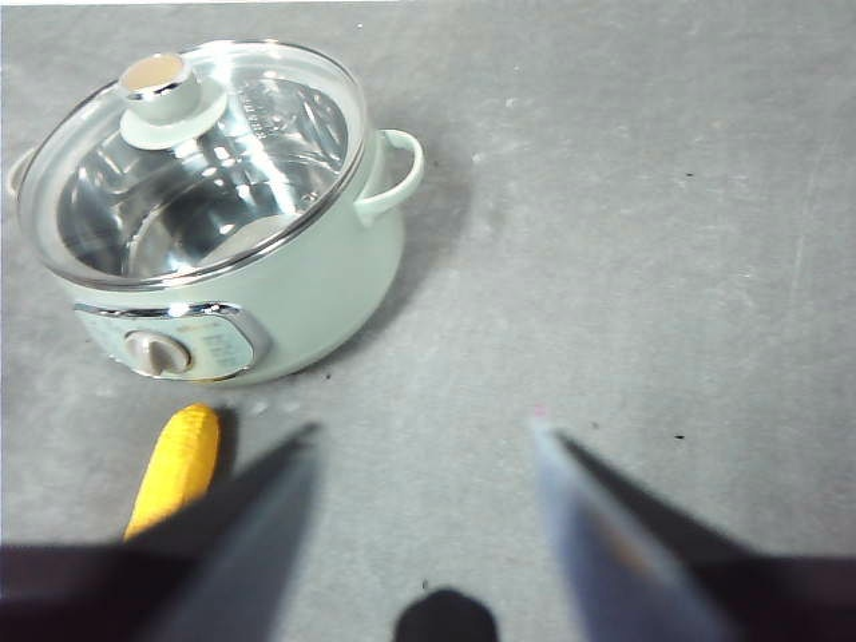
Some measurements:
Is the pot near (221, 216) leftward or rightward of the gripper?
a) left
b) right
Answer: a)
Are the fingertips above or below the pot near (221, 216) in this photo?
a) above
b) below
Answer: b)
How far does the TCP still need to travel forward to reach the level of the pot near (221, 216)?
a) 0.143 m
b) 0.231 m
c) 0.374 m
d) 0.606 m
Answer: c)
